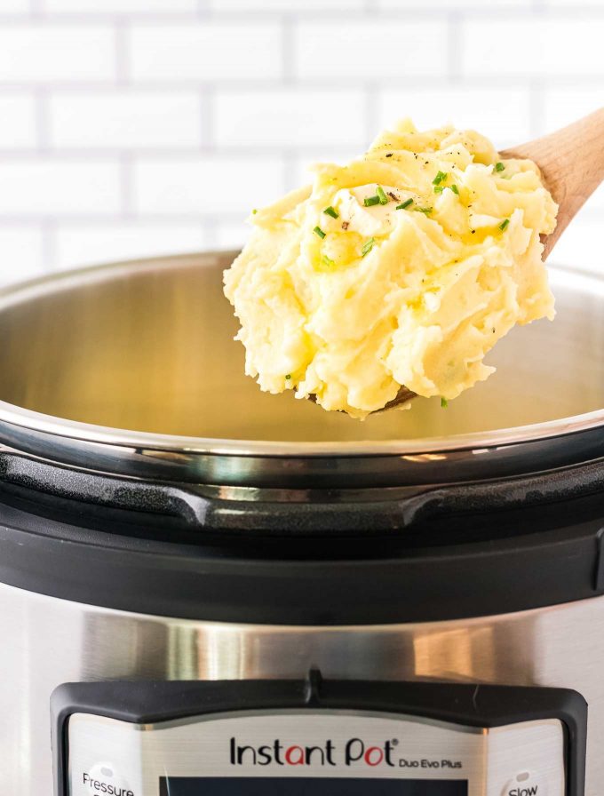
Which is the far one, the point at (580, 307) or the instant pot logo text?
the point at (580, 307)
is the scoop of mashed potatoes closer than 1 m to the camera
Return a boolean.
true
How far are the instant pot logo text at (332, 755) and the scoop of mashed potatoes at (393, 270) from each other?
0.169 m
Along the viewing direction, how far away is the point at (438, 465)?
0.498 m
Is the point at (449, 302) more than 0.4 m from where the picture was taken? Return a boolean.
true
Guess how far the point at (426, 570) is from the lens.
0.493 m
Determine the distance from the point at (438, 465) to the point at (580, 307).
0.230 m
